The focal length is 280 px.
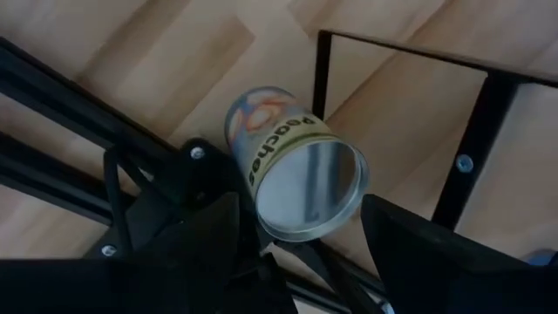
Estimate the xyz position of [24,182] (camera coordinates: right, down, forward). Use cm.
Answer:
(-16.9, 1.5, 18.4)

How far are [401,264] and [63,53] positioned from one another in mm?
213

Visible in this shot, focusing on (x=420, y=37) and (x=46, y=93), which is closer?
(x=46, y=93)

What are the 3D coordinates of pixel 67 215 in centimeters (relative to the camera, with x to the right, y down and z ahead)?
(-17.0, 4.4, 22.2)

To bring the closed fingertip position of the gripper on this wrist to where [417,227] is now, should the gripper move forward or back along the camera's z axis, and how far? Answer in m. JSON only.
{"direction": "back", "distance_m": 0.033}

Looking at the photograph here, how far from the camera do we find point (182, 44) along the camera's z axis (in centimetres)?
19.0

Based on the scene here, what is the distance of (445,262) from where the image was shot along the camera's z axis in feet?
0.204

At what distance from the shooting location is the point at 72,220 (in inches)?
8.88

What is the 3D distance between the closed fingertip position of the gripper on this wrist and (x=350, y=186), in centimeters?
7.2

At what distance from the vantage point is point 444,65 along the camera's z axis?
0.889 ft

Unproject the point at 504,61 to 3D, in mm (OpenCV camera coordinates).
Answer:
(235, -103, 294)

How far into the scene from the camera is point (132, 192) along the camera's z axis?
8.83 inches

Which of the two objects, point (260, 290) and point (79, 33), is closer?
point (260, 290)

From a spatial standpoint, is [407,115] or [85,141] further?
[407,115]

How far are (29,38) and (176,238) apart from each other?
0.584 feet

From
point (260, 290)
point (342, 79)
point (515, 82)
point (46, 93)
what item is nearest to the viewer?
point (515, 82)

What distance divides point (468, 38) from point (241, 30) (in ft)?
0.714

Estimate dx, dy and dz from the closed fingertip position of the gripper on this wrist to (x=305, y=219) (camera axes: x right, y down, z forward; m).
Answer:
(0.005, 0.018, 0.065)

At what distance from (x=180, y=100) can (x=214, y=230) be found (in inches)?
6.20

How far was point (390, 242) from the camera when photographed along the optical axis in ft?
0.280

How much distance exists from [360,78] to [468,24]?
116mm

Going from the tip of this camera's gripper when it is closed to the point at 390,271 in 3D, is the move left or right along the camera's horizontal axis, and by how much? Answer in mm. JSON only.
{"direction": "right", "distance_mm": 23}

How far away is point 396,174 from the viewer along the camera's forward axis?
32.7cm

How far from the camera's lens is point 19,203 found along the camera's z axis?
20.6 centimetres

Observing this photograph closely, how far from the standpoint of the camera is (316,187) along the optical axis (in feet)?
0.548

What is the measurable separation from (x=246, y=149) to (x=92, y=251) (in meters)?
0.160

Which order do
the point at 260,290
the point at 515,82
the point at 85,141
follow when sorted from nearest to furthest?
the point at 515,82
the point at 260,290
the point at 85,141
